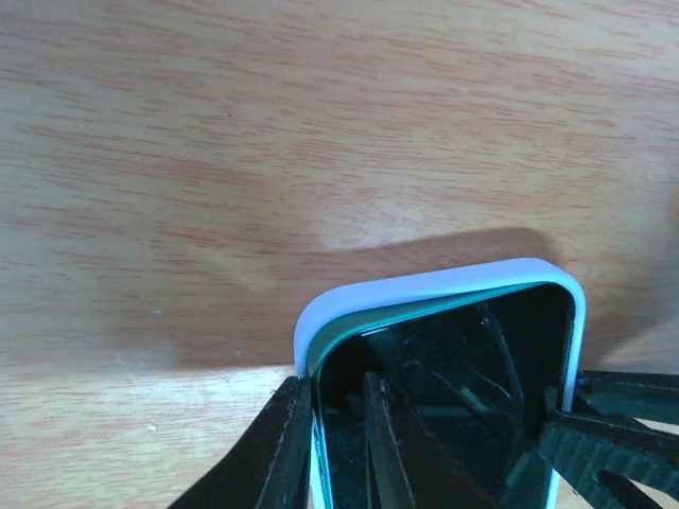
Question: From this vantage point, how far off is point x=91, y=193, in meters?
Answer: 0.082 m.

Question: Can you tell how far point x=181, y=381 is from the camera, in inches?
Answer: 4.0 in.

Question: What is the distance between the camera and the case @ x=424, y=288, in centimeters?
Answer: 9.6 cm.

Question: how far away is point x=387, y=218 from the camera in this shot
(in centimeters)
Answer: 9.7 cm.

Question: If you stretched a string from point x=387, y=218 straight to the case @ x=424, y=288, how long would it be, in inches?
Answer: 0.7 in.

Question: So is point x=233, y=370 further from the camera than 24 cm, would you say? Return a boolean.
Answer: False

